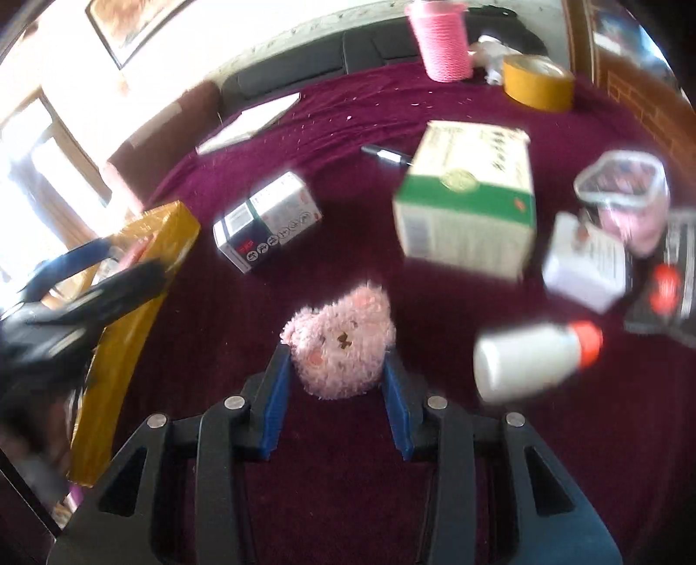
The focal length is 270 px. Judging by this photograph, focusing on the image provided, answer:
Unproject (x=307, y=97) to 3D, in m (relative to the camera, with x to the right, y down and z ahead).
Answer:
(-0.055, -0.382, 0.443)

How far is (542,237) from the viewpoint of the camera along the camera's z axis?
0.426 feet

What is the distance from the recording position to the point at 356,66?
962 mm

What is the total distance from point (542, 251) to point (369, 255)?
11.3cm

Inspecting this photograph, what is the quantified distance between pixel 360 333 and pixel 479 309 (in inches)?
2.59

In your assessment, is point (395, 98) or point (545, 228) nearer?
point (545, 228)

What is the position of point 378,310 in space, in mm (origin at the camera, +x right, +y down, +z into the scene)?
(21, 11, 125)

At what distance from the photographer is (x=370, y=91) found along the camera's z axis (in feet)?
1.148

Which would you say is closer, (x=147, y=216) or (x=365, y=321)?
(x=365, y=321)

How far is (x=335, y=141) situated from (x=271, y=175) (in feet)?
0.274

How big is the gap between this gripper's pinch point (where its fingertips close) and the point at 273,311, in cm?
6.5

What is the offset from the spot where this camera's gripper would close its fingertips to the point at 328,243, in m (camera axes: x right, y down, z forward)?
(-0.006, -0.067, 0.061)

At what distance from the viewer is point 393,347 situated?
0.382 ft

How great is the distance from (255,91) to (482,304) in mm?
1635

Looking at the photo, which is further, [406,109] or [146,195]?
[146,195]

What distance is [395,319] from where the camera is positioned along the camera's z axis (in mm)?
141

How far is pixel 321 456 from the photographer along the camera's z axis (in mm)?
114

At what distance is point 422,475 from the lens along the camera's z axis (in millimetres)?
94

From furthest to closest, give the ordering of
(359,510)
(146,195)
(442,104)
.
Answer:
(146,195), (442,104), (359,510)

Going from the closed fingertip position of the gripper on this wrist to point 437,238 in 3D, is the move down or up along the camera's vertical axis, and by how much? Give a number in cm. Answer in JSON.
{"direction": "up", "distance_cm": 6.2}

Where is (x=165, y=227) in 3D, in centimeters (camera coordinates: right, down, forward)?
(-17.8, -6.1, 23.6)

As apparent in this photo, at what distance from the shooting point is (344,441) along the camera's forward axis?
11.5cm

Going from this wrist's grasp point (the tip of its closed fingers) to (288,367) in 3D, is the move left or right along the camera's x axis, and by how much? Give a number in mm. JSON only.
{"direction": "left", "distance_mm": 21}

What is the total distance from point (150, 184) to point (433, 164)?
144.3 cm

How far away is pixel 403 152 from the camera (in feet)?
0.725

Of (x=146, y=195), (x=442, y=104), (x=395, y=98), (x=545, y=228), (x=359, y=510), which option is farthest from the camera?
(x=146, y=195)

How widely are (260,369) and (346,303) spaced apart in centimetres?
7.1
